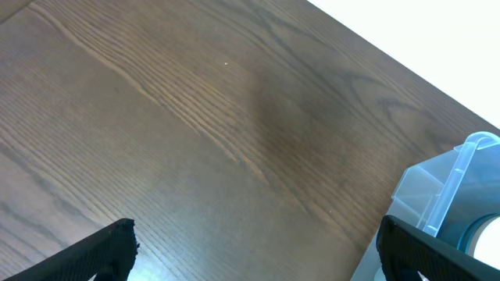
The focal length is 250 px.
Prompt: In order to align with the container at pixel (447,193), should the arm translate left or right?
Response: right

Prompt: Camera-to-container range in meters?
Response: 0.289

